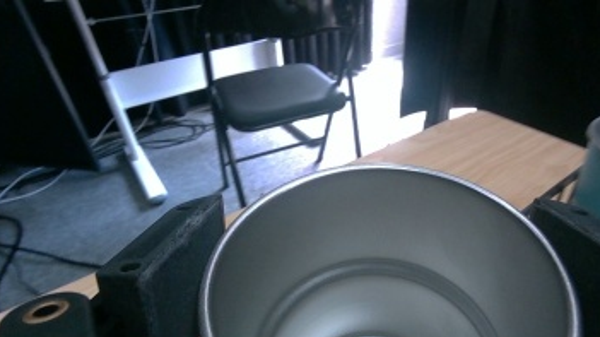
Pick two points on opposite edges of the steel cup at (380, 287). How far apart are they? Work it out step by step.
True size ≈ 7.0 cm
Edge pixels: (200, 287), (573, 287)
Size in the image = 573 − 200 = 373 px
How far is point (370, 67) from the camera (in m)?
2.562
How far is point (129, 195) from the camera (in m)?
1.493
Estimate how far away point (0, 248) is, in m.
1.280
